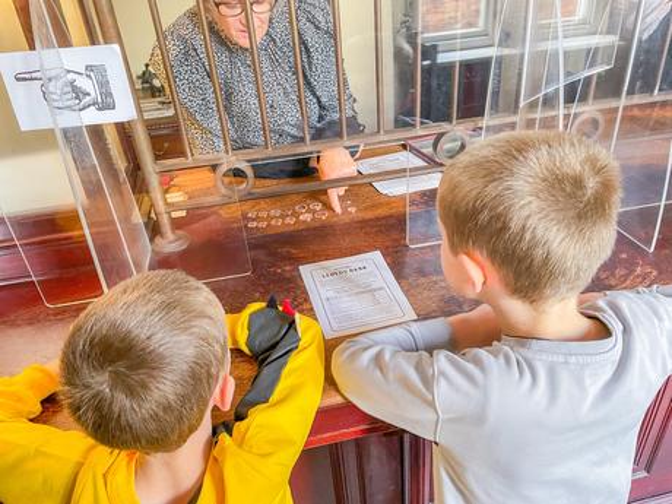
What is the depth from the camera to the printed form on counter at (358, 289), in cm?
84.3
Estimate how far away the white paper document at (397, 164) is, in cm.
115.1
